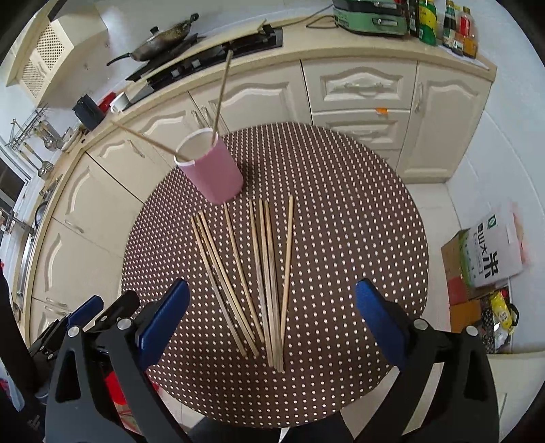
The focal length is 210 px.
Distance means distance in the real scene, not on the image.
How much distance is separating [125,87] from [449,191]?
2.24 m

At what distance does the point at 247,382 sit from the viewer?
0.22 m

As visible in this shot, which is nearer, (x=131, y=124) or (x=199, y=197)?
(x=199, y=197)

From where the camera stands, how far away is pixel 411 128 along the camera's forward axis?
0.66 m

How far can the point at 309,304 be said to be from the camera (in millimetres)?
251

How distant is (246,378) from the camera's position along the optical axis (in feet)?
0.72

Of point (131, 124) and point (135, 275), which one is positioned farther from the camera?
point (131, 124)

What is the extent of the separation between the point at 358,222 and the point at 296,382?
0.23 meters

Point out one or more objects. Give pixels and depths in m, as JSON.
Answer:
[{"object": "cup", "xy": [213, 170], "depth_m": 0.300}, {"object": "table", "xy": [358, 238], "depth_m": 0.274}]

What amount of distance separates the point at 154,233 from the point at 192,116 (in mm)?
548

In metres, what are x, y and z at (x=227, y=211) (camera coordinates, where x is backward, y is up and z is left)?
(-0.348, 0.018, 0.076)

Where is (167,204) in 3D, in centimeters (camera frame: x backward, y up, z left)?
(-40.7, 3.7, 22.3)

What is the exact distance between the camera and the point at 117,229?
106.4 centimetres

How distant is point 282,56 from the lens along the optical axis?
487mm

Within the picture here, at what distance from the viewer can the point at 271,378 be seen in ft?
0.70

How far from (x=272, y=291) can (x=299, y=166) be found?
21.5 cm

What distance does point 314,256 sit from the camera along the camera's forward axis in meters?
0.28

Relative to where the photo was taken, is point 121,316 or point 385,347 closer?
point 385,347
